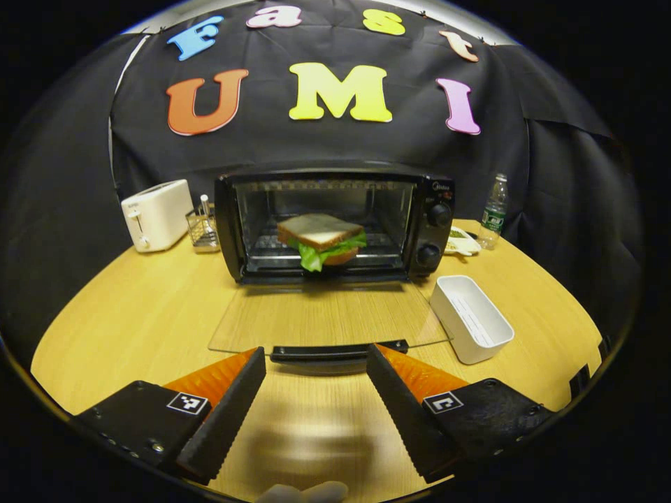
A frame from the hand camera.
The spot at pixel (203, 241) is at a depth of 420 millimeters.
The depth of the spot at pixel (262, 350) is 134 millimeters.
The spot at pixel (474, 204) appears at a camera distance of 748 millimeters.
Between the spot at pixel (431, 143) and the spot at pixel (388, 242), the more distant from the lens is the spot at pixel (431, 143).
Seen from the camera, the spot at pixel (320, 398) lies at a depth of 175 millimeters.
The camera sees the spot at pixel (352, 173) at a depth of 256 millimeters.
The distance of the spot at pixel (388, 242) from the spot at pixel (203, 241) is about 375 millimeters.
